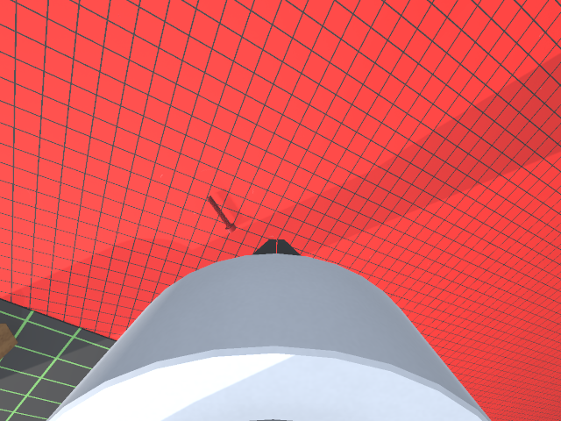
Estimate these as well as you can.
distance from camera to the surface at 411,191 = 0.173 metres.
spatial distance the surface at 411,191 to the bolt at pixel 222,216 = 0.150 metres.
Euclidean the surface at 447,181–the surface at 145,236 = 0.241 metres.
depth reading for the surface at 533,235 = 0.208 metres.
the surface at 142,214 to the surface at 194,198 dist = 0.040 metres.
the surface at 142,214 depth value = 0.158 metres.
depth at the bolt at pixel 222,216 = 0.159 metres.
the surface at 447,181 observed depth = 0.173 metres.
